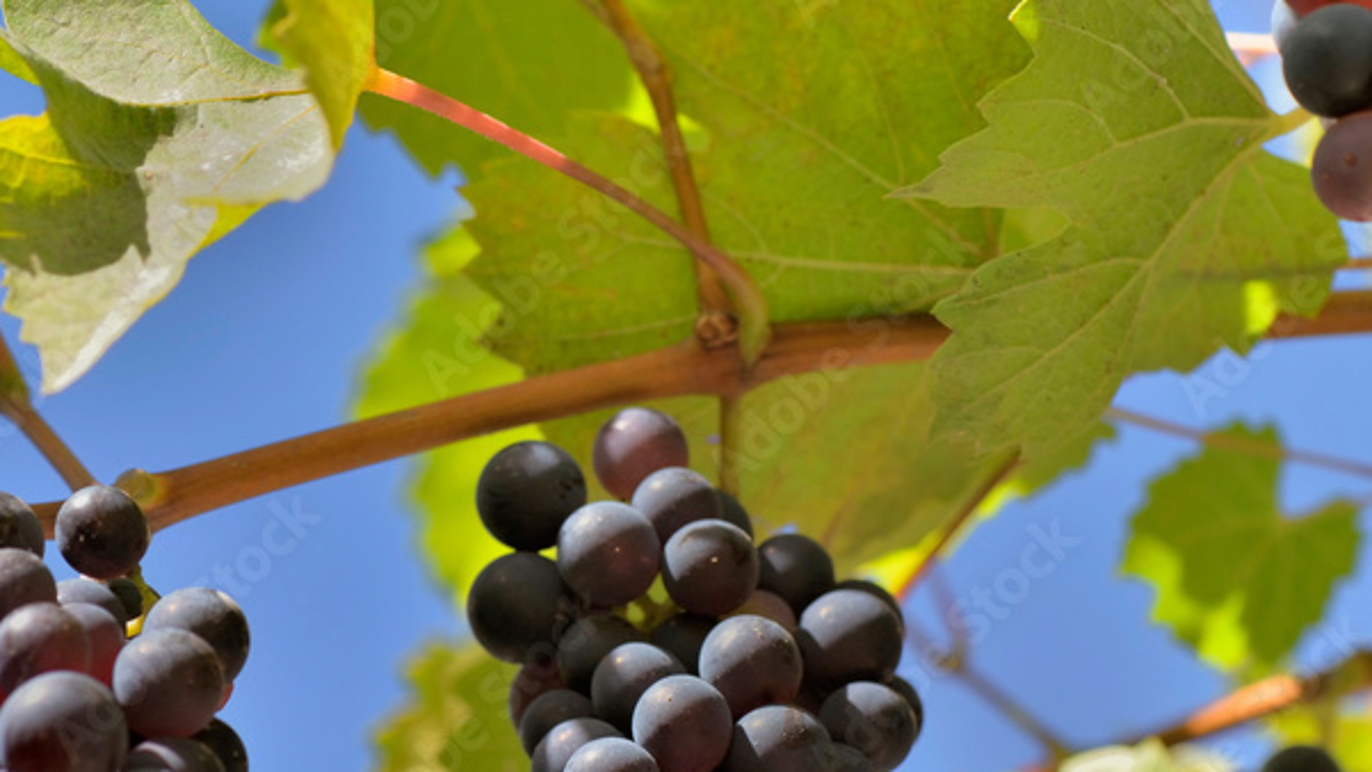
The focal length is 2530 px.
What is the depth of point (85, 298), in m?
0.427
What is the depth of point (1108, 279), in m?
0.448
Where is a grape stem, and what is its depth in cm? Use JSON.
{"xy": [601, 186], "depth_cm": 44.7}
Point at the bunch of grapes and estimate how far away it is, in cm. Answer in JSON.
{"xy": [686, 766], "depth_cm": 40.4}
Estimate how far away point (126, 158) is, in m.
0.433
